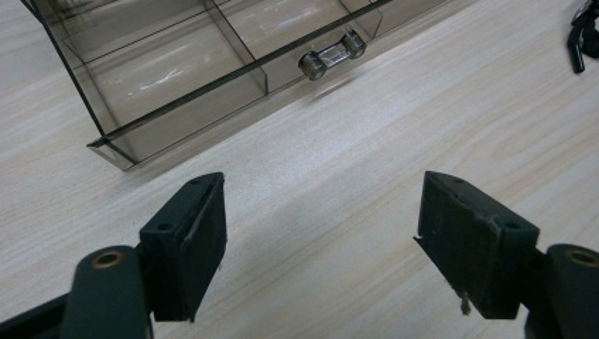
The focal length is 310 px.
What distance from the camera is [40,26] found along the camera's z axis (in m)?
0.171

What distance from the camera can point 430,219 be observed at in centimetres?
9.1

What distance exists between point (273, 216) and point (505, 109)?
0.137m

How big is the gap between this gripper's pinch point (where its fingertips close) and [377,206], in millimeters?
42

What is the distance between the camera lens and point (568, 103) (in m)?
0.168

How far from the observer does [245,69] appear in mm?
131

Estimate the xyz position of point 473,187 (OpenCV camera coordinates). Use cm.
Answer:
(4.8, 0.5, 8.4)

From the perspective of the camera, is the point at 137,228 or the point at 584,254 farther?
the point at 137,228

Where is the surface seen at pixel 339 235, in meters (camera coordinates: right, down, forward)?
(0.019, 0.030, 0.137)

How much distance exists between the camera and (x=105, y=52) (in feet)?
0.542

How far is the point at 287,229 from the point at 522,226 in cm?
9.1

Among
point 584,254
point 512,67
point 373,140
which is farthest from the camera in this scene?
point 512,67

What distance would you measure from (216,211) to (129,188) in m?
0.076

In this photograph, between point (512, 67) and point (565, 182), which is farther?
point (512, 67)

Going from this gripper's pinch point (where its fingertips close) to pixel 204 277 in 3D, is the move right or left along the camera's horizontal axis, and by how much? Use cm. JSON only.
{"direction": "left", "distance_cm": 3.5}

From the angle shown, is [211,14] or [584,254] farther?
[211,14]

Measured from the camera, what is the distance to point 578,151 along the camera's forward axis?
158mm

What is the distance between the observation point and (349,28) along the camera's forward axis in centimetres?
15.0

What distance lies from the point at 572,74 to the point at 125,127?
236 millimetres

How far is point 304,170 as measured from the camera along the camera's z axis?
14.7 cm

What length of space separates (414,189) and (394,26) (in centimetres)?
10.0

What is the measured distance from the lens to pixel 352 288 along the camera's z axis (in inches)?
5.10

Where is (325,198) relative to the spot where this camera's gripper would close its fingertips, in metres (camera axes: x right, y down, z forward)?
(0.002, 0.007, 0.031)

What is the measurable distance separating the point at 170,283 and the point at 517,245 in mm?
75

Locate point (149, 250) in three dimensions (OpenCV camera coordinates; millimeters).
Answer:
(-32, 18, 65)

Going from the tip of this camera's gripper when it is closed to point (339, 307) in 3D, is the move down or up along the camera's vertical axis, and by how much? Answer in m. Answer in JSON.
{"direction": "down", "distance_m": 0.051}

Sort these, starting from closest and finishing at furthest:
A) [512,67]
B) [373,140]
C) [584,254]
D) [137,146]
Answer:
[584,254], [137,146], [373,140], [512,67]
